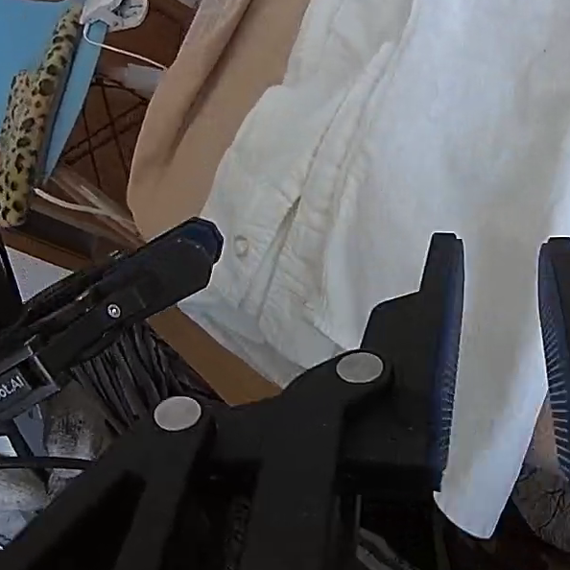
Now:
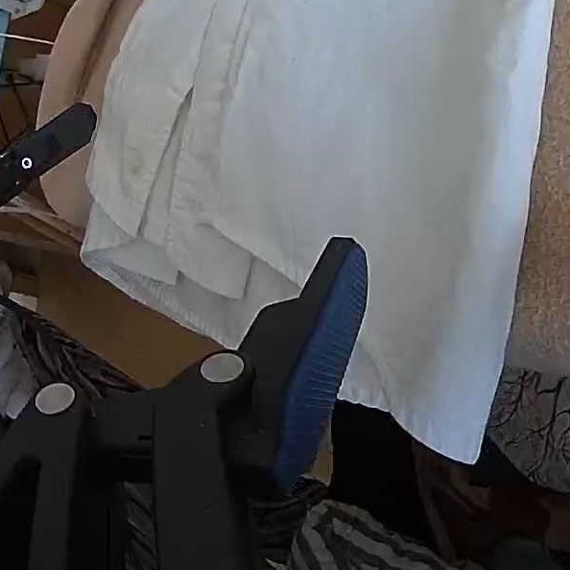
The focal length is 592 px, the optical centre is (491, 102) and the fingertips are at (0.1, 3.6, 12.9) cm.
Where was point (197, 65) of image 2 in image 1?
[305, 179]
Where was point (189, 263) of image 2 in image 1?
[278, 338]
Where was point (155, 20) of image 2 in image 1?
[268, 126]
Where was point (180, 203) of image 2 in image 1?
[280, 289]
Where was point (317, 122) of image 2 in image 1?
[404, 258]
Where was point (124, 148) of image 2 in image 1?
[232, 233]
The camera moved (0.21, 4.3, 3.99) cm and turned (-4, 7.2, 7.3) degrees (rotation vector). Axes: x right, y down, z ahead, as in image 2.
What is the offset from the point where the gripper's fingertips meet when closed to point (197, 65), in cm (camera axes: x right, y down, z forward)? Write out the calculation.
Match in image 1: (305, 179)
Lens distortion: too large to triangulate
Depth by eye ≈ 20.6 cm
Right of the camera ≈ -11.3 cm
Down from the camera ≈ -1.4 cm
Offset = (right, down, depth) - fingertips = (-11.3, -1.4, 20.6) - (0.1, 3.6, 12.9) = (-11.4, -5.0, 7.7) cm
Would the fingertips close on that exact spot? no
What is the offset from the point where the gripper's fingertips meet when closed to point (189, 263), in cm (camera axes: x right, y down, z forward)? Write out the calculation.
Match in image 1: (278, 338)
Lens distortion: too large to triangulate
Depth by eye ≈ 20.0 cm
Right of the camera ≈ -11.6 cm
Down from the camera ≈ 6.2 cm
Offset = (right, down, depth) - fingertips = (-11.6, 6.2, 20.0) - (0.1, 3.6, 12.9) = (-11.7, 2.6, 7.1) cm
Would the fingertips close on that exact spot? no
